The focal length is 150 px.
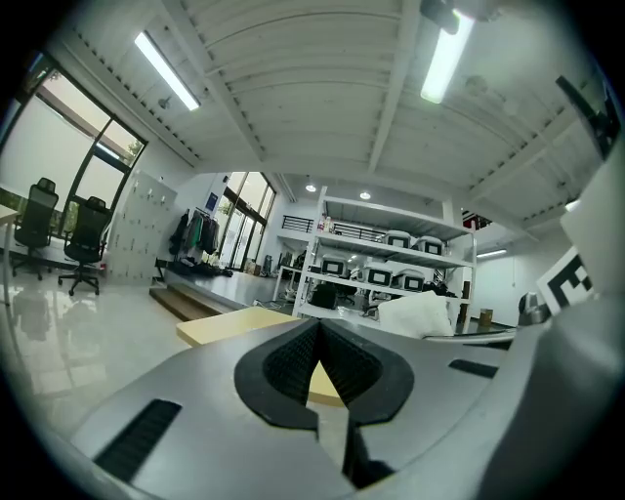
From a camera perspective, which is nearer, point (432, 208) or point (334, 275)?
point (334, 275)

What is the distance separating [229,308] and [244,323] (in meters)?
1.733

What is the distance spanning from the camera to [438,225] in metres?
1.388

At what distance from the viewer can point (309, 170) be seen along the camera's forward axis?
87.91 inches

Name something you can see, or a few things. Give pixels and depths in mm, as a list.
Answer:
- table [229,325]: 524 mm

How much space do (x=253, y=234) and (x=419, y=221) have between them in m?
5.927

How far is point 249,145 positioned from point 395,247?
2.470 meters

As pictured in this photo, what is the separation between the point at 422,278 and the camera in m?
1.434

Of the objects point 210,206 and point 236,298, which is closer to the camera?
point 236,298

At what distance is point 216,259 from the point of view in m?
3.977

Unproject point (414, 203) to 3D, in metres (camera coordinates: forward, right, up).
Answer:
(5.223, 4.005, 1.803)

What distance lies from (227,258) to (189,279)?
2.498 m

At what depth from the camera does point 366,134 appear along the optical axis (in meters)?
1.583

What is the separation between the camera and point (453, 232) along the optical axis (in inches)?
56.44

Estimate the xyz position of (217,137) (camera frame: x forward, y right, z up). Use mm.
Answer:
(1941, -1742, 1955)

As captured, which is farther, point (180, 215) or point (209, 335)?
point (180, 215)

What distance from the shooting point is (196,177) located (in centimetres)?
276.4

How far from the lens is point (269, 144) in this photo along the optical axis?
6.798 ft
